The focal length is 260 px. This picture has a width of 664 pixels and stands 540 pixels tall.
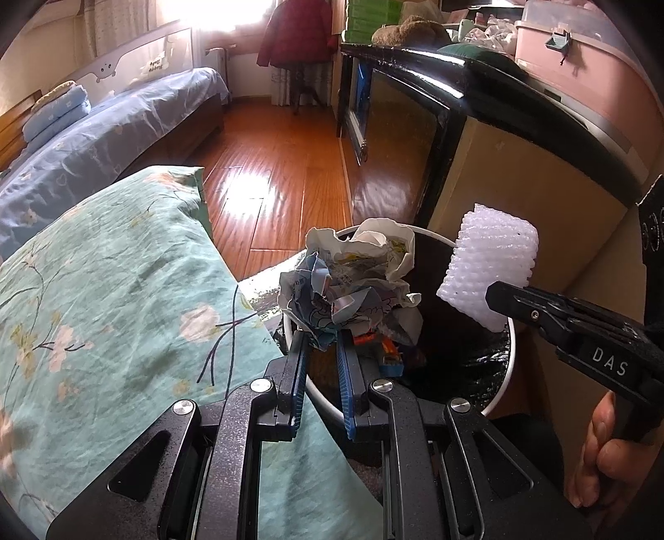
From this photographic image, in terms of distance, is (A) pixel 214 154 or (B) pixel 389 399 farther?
(A) pixel 214 154

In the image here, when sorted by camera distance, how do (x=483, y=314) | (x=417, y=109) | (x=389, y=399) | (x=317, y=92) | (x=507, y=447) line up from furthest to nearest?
(x=317, y=92)
(x=417, y=109)
(x=483, y=314)
(x=389, y=399)
(x=507, y=447)

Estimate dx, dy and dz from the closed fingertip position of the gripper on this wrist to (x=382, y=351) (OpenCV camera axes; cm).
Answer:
(5.5, 3.3, 8.3)

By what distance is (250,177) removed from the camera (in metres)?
1.15

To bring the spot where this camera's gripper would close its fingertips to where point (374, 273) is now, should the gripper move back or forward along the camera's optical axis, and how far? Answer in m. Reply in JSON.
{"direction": "back", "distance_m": 0.020}

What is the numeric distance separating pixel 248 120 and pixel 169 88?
948 millimetres

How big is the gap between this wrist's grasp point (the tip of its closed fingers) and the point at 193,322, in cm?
8.3

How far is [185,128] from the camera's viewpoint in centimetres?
102.3

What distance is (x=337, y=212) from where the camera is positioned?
989 mm

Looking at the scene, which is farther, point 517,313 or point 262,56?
point 262,56

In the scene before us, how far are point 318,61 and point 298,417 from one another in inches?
84.91

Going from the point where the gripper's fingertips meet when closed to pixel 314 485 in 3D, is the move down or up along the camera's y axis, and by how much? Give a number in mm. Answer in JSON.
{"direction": "down", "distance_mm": 72}

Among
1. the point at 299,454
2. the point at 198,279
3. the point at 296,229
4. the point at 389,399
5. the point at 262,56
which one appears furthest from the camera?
the point at 262,56

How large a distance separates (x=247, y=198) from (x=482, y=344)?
1032 mm

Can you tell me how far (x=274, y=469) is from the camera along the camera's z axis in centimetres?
10.0

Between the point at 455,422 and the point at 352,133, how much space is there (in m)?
0.98

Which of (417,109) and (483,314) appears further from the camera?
(417,109)

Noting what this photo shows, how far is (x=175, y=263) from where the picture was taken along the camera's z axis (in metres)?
0.18

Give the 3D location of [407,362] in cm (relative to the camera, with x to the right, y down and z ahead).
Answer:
(9.5, 9.6, 25.3)

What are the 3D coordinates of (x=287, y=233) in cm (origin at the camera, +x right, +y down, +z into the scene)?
(-11.4, -14.5, 91.0)

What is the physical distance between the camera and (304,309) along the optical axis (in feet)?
0.36

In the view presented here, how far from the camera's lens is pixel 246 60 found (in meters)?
1.68

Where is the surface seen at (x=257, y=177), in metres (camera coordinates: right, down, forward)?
(-0.298, -0.457, 1.143)

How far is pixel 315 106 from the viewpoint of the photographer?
1.96 meters

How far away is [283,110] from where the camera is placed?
73.45 inches

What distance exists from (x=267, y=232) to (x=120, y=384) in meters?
0.83

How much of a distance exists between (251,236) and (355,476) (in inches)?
34.10
